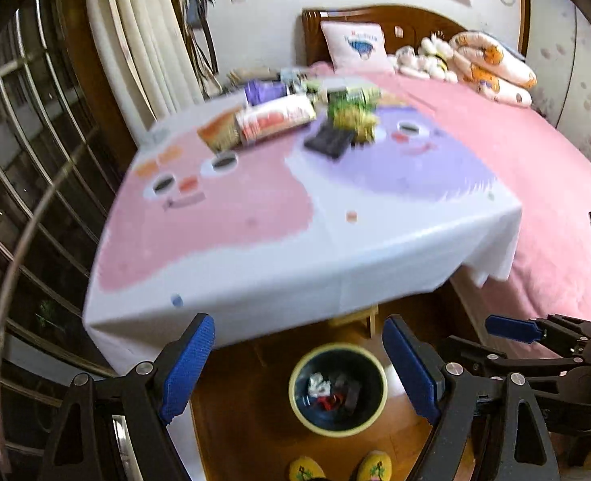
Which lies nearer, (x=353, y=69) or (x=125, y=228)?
(x=125, y=228)

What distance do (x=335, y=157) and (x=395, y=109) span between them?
263 millimetres

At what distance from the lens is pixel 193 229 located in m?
0.301

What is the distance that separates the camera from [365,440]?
1.952 ft

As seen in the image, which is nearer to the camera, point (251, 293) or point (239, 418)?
point (251, 293)

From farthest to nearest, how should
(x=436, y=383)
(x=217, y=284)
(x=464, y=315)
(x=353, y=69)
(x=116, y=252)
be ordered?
(x=353, y=69) > (x=464, y=315) > (x=116, y=252) > (x=217, y=284) > (x=436, y=383)

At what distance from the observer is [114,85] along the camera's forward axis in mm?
523

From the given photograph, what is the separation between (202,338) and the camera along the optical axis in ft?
0.315

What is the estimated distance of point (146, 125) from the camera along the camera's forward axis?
690 millimetres

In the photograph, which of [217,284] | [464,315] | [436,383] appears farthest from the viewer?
[464,315]

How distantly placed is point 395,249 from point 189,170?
0.348m

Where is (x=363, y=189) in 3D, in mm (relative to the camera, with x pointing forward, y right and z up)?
(314, 89, 68)

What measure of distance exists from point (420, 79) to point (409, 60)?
198 millimetres

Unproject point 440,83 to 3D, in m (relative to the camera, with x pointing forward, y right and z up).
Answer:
(1.128, 0.894, 0.991)

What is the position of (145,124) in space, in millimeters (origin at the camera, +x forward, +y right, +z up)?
(686, -522, 409)

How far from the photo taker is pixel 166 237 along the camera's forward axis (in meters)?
0.300

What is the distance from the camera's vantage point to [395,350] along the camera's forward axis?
91mm

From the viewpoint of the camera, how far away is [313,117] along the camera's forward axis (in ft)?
1.368

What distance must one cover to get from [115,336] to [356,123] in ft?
1.598

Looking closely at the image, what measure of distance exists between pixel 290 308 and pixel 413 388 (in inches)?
9.22

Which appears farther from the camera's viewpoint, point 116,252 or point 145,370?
point 116,252

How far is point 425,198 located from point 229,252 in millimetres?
255

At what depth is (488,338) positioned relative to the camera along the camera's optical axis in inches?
18.46
